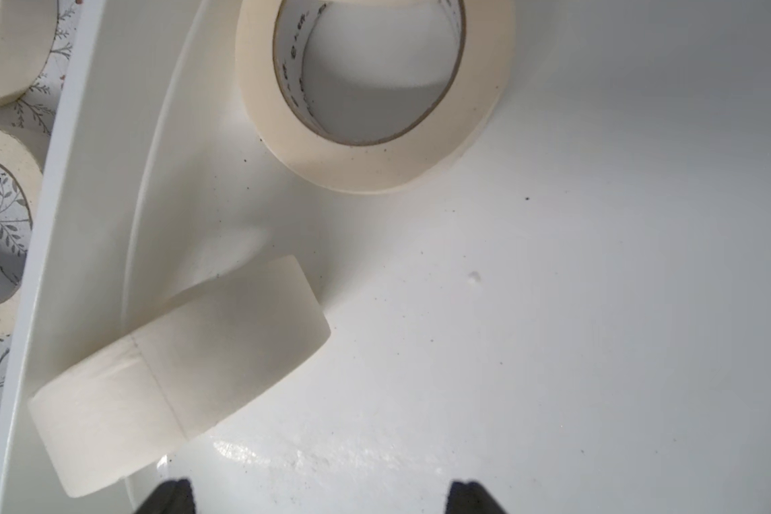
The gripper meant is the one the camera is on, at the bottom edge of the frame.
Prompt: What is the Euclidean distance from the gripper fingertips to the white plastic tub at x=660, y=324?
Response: About 0.179 m

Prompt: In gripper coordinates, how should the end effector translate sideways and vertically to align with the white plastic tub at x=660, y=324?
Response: 0.145 m to the right / 0.028 m down

